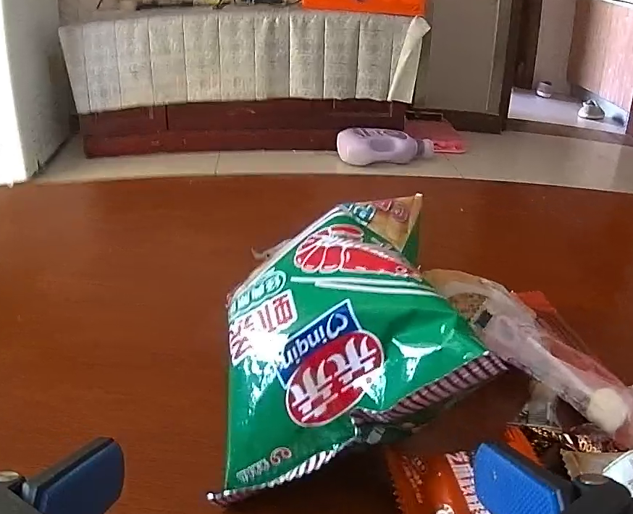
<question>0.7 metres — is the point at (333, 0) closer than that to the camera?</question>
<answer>No.</answer>
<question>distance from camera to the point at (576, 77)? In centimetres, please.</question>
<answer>Roughly 332.1 centimetres.</answer>
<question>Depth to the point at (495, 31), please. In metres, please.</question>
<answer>Roughly 2.093 metres.</answer>
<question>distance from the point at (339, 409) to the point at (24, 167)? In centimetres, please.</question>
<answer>Roughly 178.3 centimetres.</answer>
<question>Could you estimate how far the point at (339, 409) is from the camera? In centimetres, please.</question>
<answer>Roughly 17.4 centimetres.</answer>
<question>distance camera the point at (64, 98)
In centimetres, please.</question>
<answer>Roughly 196.3 centimetres.</answer>
